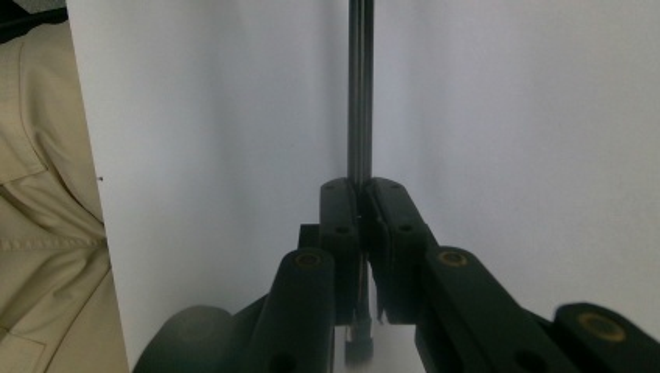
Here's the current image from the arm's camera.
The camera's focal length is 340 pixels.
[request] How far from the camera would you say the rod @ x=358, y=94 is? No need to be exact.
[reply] Maybe 9 centimeters.
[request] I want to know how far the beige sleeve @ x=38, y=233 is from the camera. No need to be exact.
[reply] Looks like 27 centimeters.
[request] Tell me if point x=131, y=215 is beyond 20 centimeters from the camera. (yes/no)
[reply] no
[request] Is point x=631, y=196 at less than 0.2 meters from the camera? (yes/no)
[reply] yes
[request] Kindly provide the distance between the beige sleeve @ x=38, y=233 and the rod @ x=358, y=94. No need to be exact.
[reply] My estimate is 30 centimeters.
